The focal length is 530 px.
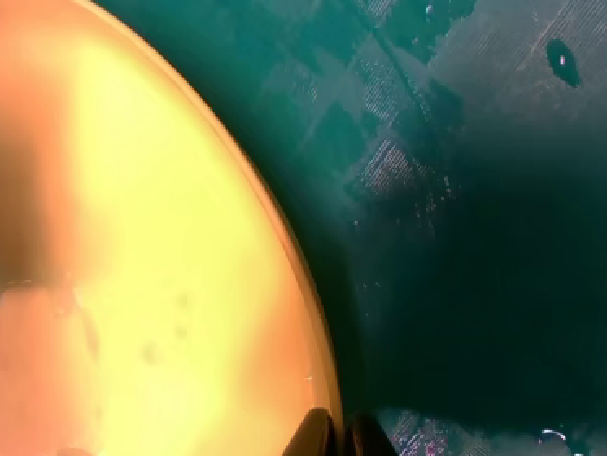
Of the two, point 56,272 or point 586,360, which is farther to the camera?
point 56,272

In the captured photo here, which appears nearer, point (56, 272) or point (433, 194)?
point (433, 194)

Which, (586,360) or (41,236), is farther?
(41,236)

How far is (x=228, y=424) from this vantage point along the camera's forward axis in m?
0.120

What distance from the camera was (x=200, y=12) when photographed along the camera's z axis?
0.112 metres

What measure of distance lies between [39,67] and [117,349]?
0.068 meters

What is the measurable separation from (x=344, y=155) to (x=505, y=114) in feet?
0.101

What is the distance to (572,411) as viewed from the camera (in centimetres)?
9.4

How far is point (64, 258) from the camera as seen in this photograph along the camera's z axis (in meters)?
0.131

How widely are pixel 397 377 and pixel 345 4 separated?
74 millimetres

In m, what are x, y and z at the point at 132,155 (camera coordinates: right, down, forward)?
(-0.038, -0.016, 0.120)

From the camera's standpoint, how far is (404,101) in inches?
3.89

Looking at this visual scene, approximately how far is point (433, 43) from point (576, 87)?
1.03 inches

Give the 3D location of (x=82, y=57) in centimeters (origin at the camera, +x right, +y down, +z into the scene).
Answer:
(-4.9, -3.8, 12.1)

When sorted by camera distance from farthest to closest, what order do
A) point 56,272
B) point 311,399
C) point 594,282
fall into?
1. point 56,272
2. point 311,399
3. point 594,282

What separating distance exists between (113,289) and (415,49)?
0.086 metres

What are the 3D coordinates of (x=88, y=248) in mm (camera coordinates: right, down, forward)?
(-50, 5, 128)

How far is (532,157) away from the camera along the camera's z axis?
9.1 centimetres

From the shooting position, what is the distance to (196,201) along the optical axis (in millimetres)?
116

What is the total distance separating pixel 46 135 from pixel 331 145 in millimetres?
70

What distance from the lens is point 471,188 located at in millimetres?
96

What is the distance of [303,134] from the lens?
0.107 metres

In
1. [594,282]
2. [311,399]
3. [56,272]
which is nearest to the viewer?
[594,282]
